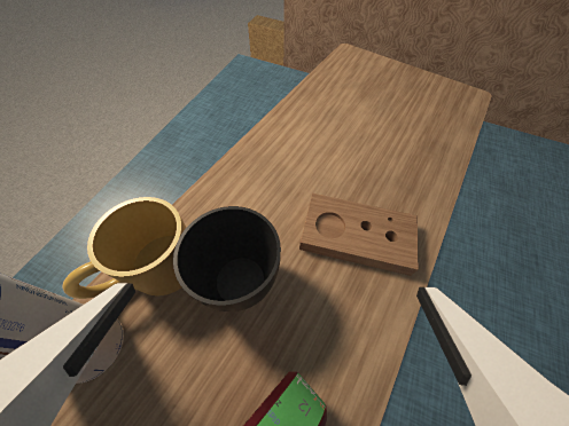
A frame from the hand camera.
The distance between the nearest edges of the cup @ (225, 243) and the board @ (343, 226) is 35 mm.
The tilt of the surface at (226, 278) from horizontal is 0°.
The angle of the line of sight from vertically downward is 31°.
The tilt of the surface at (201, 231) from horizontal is 86°.
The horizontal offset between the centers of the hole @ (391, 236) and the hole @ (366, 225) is 28 mm.
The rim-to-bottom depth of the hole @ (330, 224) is 5 mm.
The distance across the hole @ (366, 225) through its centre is 12 mm.
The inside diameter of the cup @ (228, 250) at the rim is 74 mm.
